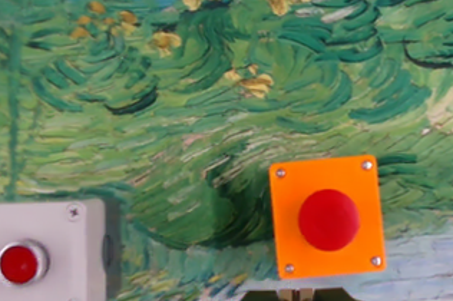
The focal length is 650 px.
the red cap near (x=328, y=214) aperture needed (meters): 0.04
the red cap near (x=328, y=214) distance from viewpoint (meters): 0.41
